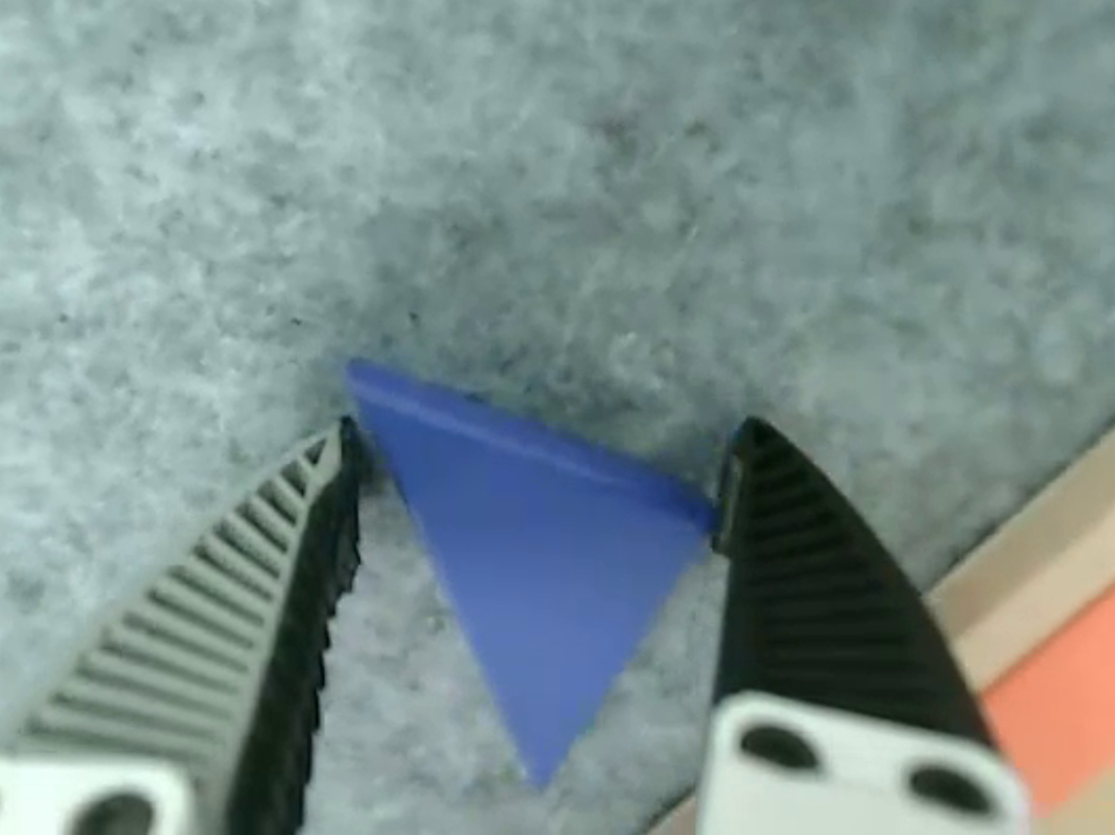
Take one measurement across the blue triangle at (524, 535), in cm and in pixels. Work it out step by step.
Actual span ≈ 2.9 cm
Edges: (441, 576), (657, 470)
Span in pixels = √((657 - 441)² + (576 - 470)²) = 241 px
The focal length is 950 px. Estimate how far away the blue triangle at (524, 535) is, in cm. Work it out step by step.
Distance = focal length × actual span / span in pixels = 950 × 2.9 / 241 = 11.4 cm
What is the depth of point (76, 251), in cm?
10.0
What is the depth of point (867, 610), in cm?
8.7
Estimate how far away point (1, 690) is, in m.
0.122
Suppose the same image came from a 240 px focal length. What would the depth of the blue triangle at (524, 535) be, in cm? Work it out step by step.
Distance = focal length × actual span / span in pixels = 240 × 2.9 / 241 = 2.9 cm
